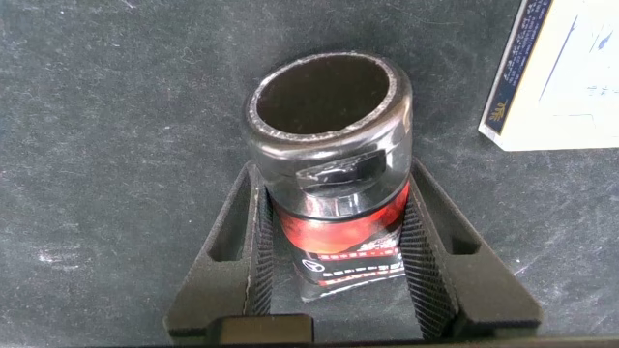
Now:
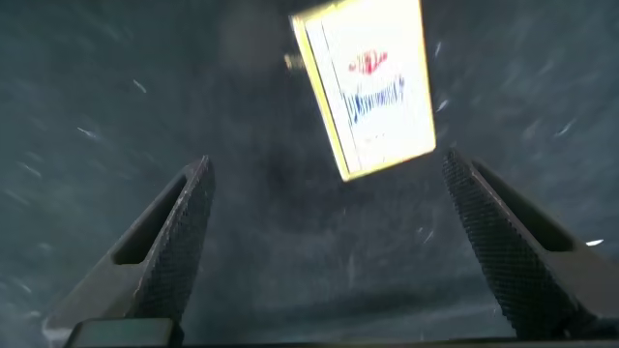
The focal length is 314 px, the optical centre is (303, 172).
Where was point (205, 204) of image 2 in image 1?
on the gripper
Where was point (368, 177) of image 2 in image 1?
[509, 159]
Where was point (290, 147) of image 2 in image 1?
[440, 64]
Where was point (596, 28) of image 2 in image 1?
out of view
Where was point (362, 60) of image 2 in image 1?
out of view
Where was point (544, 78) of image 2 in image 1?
out of view
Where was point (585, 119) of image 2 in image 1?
out of view
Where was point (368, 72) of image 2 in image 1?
out of view
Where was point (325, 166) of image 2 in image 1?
[467, 120]
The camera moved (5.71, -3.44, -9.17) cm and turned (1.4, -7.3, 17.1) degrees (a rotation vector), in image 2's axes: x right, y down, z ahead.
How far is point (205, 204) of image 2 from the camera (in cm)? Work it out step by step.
Same point in image 1: it moves with the camera, so can't triangulate
Estimated depth ≈ 11.0 cm
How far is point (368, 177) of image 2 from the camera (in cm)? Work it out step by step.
Same point in image 1: (509, 159)
Lens distortion: small
Without the rotation = (509, 159) rotated by (-1.4, 7.3, -17.1) degrees = (557, 94)
Disparity in x = 557 − 368 = 189 px
Pixels from centre = 557 − 303 = 254 px
Depth = (focal length × move right − pixels from centre × move ahead) ÷ disparity = (314 × 5.71 − 254 × (-9.17)) ÷ 189 = (1792.94 − (-2329.18)) ÷ 189 = 4122.12 ÷ 189 = 21.8 cm
